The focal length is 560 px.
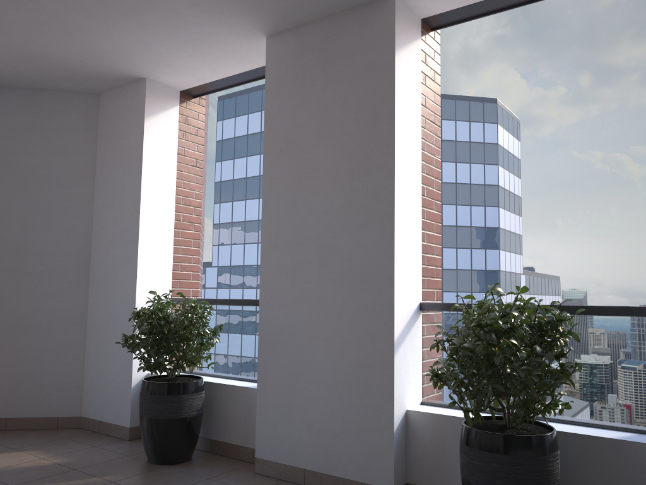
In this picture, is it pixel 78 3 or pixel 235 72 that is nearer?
pixel 78 3

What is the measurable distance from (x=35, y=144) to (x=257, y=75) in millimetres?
2058

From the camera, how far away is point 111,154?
4.80 metres

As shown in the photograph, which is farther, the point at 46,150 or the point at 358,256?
the point at 46,150

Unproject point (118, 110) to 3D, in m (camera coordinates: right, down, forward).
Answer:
(-1.76, -1.13, 4.80)

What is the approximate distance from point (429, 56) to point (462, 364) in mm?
2038

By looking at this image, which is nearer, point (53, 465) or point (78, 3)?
point (78, 3)

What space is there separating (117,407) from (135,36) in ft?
9.23

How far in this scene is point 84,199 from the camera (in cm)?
487

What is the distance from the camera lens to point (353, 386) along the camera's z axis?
3211 millimetres

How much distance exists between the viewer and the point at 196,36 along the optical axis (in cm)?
386

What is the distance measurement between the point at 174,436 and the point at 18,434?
1.68 m

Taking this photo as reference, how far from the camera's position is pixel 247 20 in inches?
143

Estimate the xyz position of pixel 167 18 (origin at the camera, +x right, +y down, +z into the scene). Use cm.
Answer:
(-101, -145, 362)

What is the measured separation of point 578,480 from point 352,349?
4.26 ft

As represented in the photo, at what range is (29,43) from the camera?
158 inches

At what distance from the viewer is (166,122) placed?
4760 millimetres

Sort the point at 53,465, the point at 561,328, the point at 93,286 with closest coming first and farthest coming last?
the point at 561,328 < the point at 53,465 < the point at 93,286

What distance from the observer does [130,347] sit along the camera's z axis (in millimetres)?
3873

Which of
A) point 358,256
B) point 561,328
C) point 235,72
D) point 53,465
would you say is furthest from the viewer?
point 235,72

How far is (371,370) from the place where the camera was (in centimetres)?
315

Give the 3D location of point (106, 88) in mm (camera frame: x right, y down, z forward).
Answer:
(-1884, -1335, 4863)

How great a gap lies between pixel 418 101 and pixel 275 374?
1.94 meters
